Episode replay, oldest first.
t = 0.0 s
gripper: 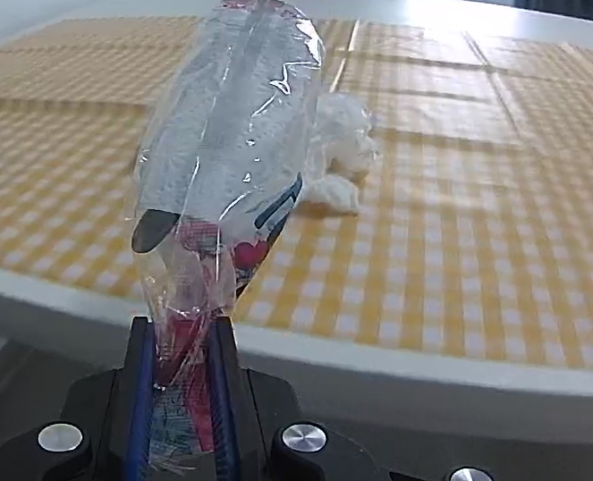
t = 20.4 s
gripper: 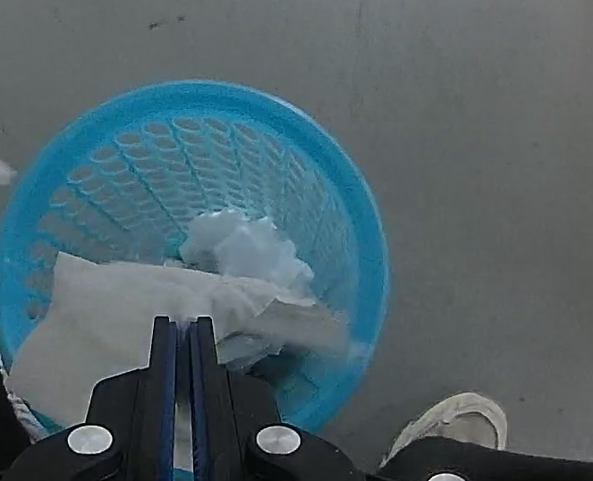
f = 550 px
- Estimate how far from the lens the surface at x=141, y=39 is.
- 65.7 centimetres.
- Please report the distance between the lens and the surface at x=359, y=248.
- 33.1 centimetres.
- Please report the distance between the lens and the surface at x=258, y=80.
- 63.3 centimetres.
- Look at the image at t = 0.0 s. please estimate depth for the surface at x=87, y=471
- 7.3 centimetres.
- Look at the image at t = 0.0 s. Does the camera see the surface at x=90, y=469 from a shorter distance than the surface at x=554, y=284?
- Yes.
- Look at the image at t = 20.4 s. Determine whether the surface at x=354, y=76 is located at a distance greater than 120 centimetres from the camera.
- No.
